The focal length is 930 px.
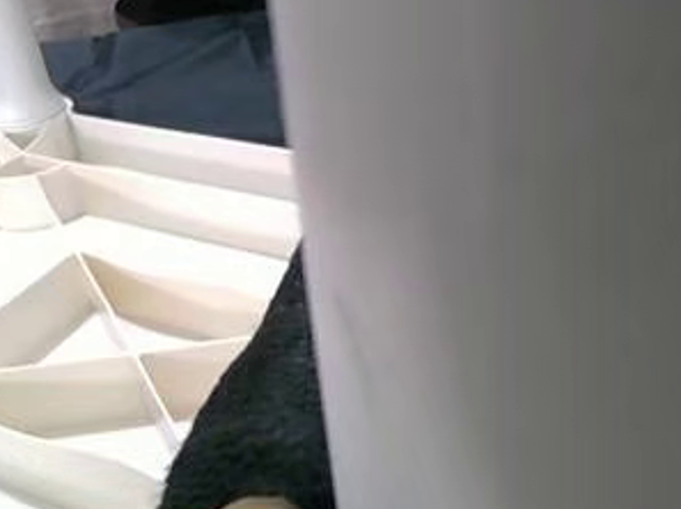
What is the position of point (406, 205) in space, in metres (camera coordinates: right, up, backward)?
(0.004, 0.003, -0.057)

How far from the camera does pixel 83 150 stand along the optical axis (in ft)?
1.77

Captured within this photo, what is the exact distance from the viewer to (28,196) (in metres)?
0.51

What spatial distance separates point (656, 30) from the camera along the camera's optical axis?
4.7cm

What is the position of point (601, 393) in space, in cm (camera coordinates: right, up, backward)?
(1.6, -0.9, -5.7)

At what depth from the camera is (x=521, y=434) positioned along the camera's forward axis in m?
0.06

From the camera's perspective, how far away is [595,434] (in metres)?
0.06

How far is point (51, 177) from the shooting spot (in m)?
0.52

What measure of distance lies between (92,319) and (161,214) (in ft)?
0.28

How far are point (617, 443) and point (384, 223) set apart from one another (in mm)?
20

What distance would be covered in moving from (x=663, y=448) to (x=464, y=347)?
1.4 cm

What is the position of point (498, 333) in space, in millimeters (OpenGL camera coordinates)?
(10, -5, -58)

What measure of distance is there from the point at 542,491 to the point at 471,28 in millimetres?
30

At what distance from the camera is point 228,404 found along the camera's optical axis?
0.08 meters

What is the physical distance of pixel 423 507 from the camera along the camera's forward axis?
6.6cm

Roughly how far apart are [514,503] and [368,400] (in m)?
0.01

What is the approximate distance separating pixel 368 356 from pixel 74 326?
383mm

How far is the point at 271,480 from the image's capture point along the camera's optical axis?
0.255 ft
